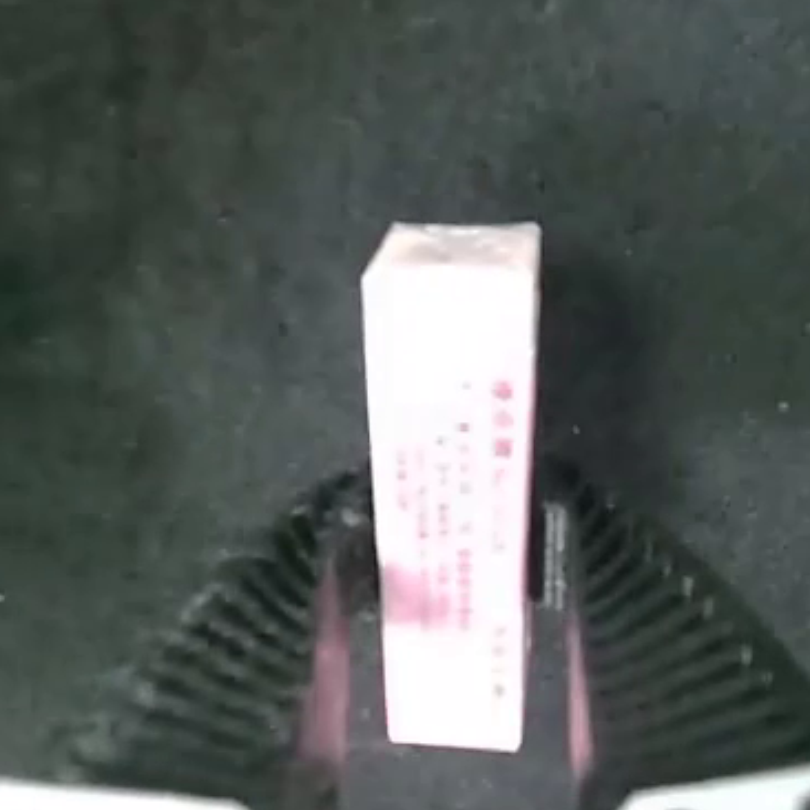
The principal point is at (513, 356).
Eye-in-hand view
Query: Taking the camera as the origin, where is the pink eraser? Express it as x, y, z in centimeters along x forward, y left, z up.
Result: (10.0, 0.6, 0.7)
